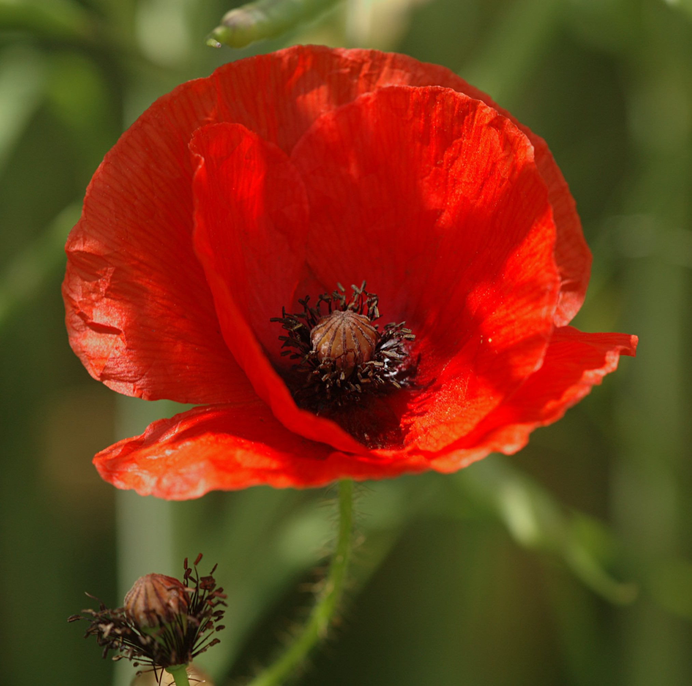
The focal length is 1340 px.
I'd like the real length of the shadowed petal at (439, 241), please. Report lengths in m. A rough figure will do. Use a full sentence.

The true length of the shadowed petal at (439, 241), not its pixel size, is 0.04 meters.

Find the depth of the shadowed petal at (439, 241). Report lengths in m. A rough figure will do. Use a full sentence.

In camera coordinates, the shadowed petal at (439, 241) has a depth of 0.18 meters.

Depth reading at the seed capsule at (344, 339) in m? A rough figure will do. Use a full sentence.

The distance from the camera to the seed capsule at (344, 339) comes out to 0.18 meters.

Could you work out the distance between the seed capsule at (344, 339) and the shadowed petal at (439, 241) in m? A rough figure will do. Use a full sentence.

Taking depth into account, the seed capsule at (344, 339) and the shadowed petal at (439, 241) are 0.02 meters apart.

